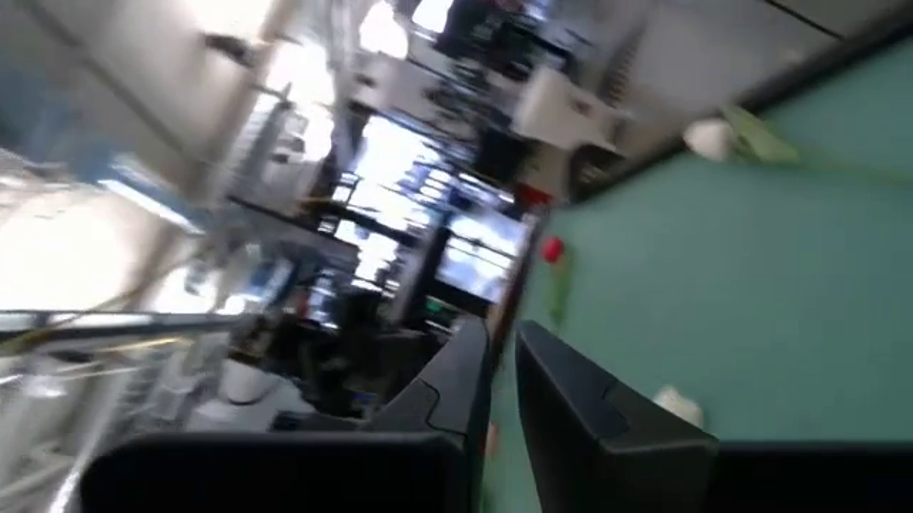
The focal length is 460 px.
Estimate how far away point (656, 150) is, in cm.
50.9
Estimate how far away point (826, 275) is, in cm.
27.7
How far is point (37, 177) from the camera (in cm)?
251.9
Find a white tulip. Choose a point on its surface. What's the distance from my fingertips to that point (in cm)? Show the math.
Where the fingertips would meet: at (505, 336), depth ≈ 10.9 cm
White tulip: at (708, 136), depth ≈ 40.8 cm
Forward = object depth − fingertip depth = 40.8 − 10.9 = 29.9 cm
Right of the fingertips ≈ 20.9 cm
Down from the fingertips ≈ -12.7 cm
Distance = √(forward² + right² + down²) = √(29.9² + 20.9² + (-12.7)²) = 38.6 cm
